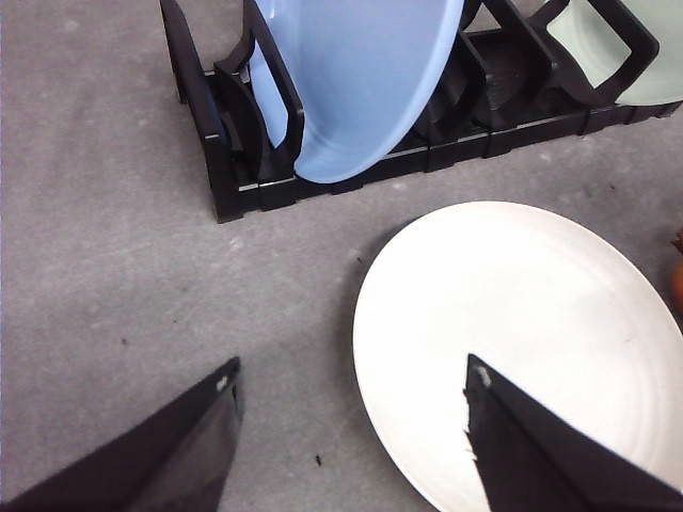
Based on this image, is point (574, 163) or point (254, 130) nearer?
point (254, 130)

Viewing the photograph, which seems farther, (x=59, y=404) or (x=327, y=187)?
(x=327, y=187)

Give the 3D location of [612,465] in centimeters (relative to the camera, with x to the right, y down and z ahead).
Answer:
(4.1, 3.4, 7.9)

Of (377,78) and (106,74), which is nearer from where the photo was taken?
(377,78)

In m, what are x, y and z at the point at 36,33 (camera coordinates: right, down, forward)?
(-0.246, -0.172, 0.374)

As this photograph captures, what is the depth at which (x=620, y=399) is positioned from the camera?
296 millimetres

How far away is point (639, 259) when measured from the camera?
14.05 inches

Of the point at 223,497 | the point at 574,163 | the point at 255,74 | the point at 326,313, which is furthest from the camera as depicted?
the point at 574,163

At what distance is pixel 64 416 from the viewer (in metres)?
0.250

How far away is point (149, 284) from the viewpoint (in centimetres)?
29.2

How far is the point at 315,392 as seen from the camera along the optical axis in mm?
277

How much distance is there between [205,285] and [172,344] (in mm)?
40

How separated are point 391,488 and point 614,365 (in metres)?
0.161

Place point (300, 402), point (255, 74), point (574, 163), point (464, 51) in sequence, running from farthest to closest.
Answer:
point (574, 163)
point (255, 74)
point (464, 51)
point (300, 402)

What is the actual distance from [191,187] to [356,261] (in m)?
0.123

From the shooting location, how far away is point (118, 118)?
346mm

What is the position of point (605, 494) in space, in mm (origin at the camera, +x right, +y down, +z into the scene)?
(37, 35, 71)

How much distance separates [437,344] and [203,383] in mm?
206

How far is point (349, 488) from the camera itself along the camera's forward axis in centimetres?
25.6

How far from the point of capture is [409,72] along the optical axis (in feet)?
0.804

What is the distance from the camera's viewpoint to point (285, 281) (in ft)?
1.006

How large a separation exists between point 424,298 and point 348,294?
0.048 meters

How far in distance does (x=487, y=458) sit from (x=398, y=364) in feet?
0.582
